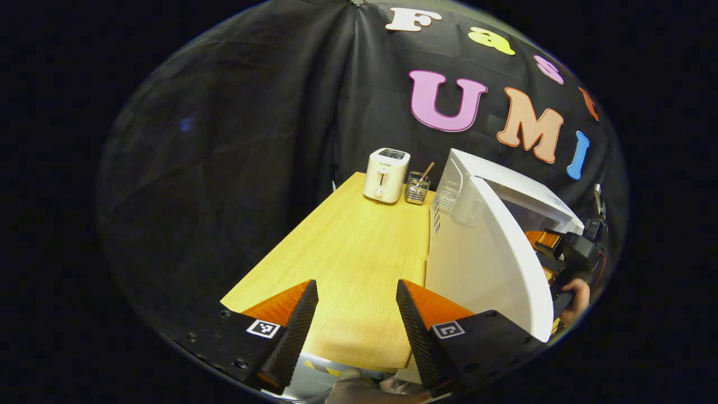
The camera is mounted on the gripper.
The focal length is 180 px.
Query: the tabletop at 348,264 or the open door at 493,264 nearer to camera
Result: the open door
Query: the spot at 236,169 or the spot at 267,172 nearer to camera
Result: the spot at 236,169
Query: the spot at 491,108 or the spot at 224,129 nearer to camera
Result: the spot at 224,129
Query: the spot at 343,242 or the spot at 438,78 nearer to camera
Result: the spot at 343,242
Query: Distance of the spot at 419,186 from the lens?
Result: approximately 0.602 m
Query: Compute the norm of the vector from the tabletop at 348,264 to the open door at 493,264.
Result: approximately 0.286 m
